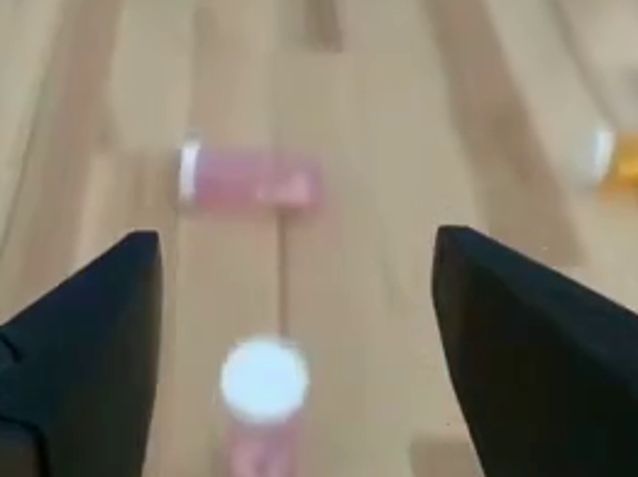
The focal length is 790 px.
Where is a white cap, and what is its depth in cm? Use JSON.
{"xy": [267, 365], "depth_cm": 23.7}
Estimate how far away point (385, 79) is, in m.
0.43
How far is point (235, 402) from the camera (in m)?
0.23
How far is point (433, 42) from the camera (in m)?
0.46
